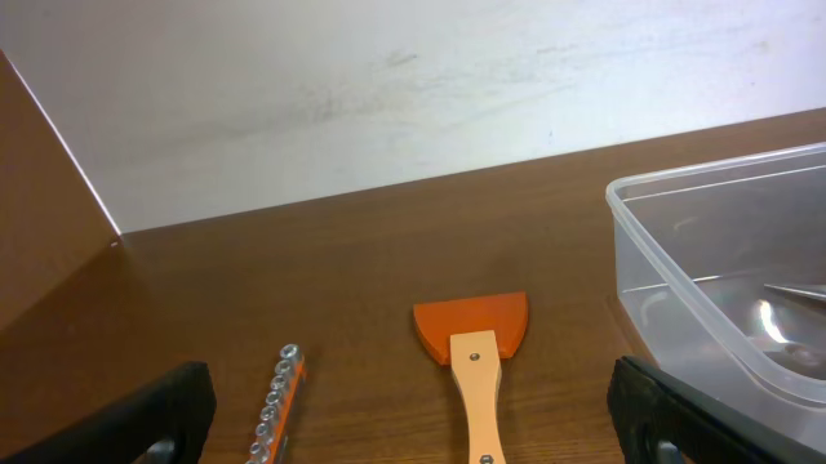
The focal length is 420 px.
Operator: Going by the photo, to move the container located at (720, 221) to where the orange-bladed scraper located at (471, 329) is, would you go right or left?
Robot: Left
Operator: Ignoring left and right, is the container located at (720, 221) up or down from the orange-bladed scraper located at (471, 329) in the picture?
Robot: Up
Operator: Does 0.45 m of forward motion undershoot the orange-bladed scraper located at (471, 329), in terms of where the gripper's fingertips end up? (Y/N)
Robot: N
